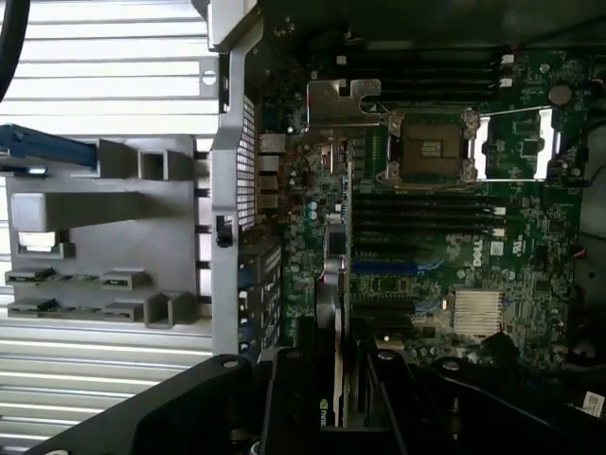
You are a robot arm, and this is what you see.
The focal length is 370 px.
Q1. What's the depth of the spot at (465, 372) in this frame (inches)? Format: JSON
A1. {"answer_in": 4.0}

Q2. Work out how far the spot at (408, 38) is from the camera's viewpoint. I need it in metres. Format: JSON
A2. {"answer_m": 0.330}

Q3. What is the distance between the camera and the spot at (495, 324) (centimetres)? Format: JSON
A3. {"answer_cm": 36.0}

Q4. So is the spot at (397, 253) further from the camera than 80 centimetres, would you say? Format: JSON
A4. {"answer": false}

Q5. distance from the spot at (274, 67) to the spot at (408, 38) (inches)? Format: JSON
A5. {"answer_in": 5.0}

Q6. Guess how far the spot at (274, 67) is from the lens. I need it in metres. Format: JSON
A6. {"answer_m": 0.304}

